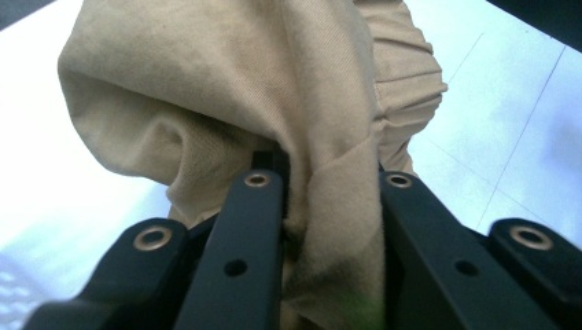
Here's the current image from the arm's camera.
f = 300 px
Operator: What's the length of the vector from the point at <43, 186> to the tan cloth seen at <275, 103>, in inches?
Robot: My estimate is 9.9 in.
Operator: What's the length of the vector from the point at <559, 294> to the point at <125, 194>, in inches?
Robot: My estimate is 10.4 in.
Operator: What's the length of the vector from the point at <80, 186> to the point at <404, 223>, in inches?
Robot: My estimate is 10.4 in.
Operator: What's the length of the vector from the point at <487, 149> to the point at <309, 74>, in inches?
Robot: My estimate is 11.9 in.
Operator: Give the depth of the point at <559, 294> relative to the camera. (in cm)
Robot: I'd estimate 4.8 cm.
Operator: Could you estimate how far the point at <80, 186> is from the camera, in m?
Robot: Depth: 0.240 m.
